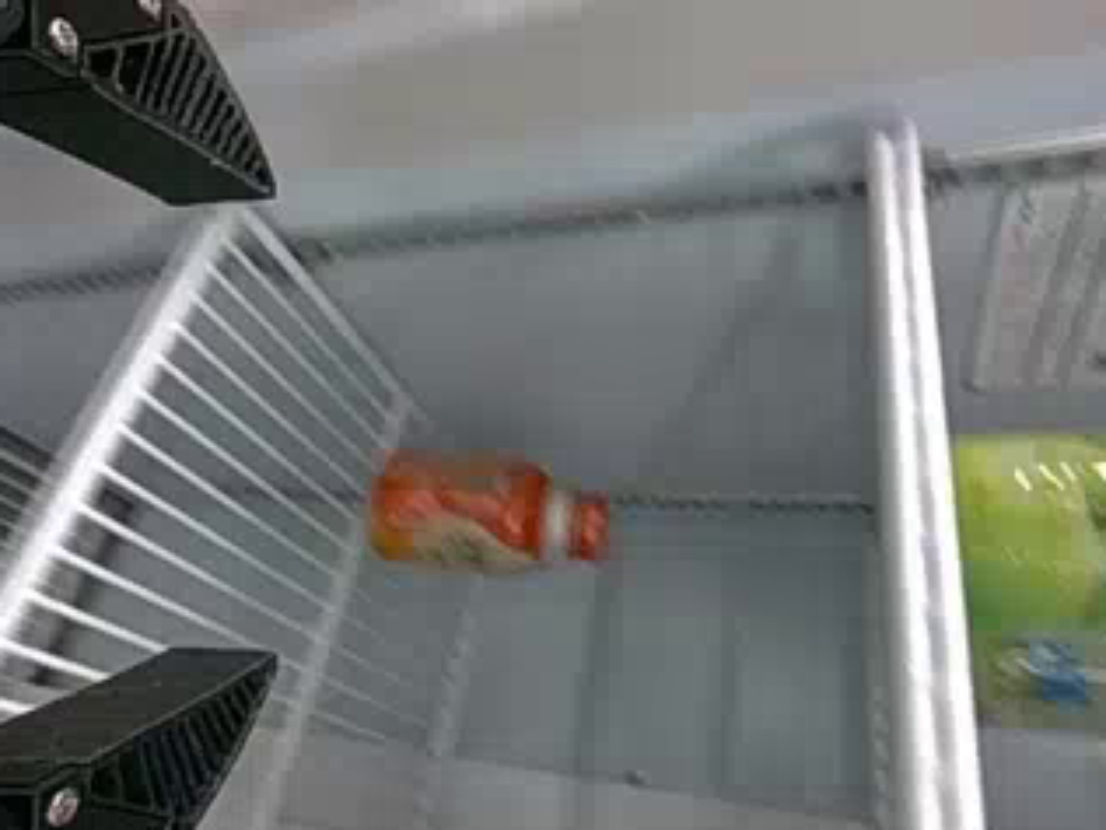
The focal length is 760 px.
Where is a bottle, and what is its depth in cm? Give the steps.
Location: (470, 513)
Edges: (372, 507), (606, 521)
Span in the image = √((606 − 372)² + (521 − 507)²) = 234 px
Real span ≈ 12.8 cm
Distance from the camera = focal length × real span / span in the image = 760 × 12.8 / 234 = 41.6 cm
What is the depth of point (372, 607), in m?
0.572
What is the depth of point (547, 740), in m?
0.523
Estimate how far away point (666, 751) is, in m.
0.497
